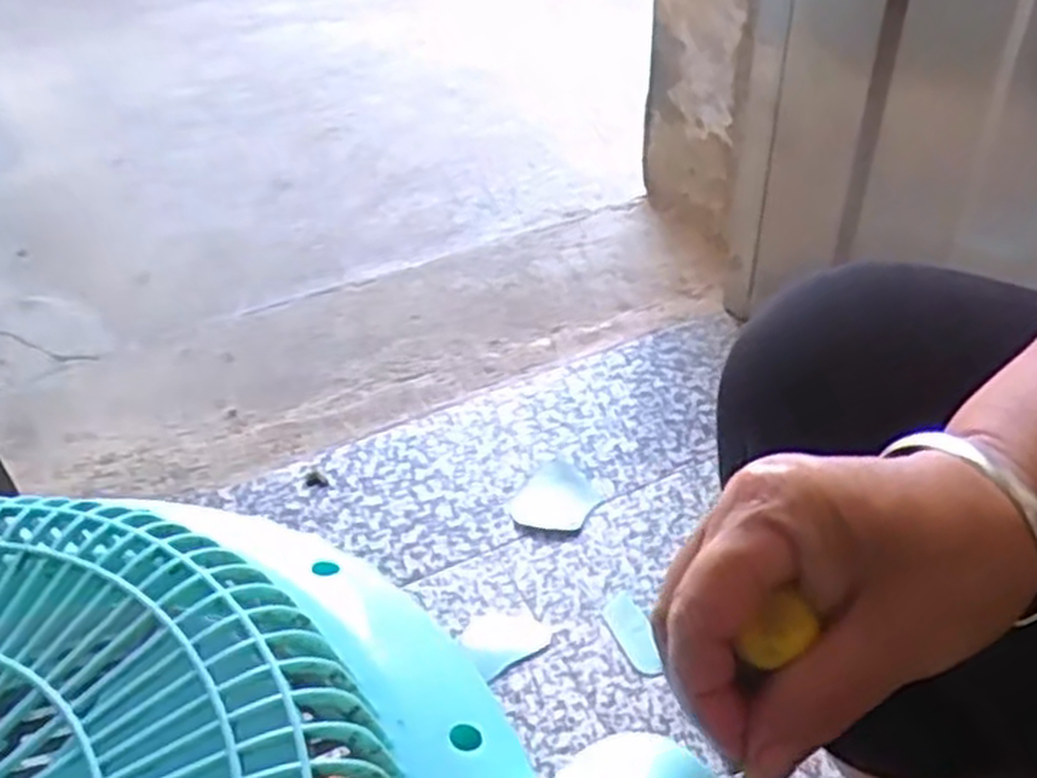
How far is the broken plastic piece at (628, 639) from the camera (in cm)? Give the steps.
Endpoints: (613, 596), (658, 676)
Physical span ≈ 7.4 cm
Apparent span = √((658 - 613)² + (676 - 596)²) = 92 px
Focal length ≈ 920 px
Distance from the camera = focal length · physical span / apparent span = 920 · 7.4 / 92 = 74.0 cm
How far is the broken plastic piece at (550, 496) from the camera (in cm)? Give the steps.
Endpoints: (567, 461), (516, 526)
Physical span ≈ 7.6 cm
Apparent span = √((567 - 516)² + (526 - 461)²) = 83 px
Distance from the camera = focal length · physical span / apparent span = 920 · 7.6 / 83 = 84.2 cm
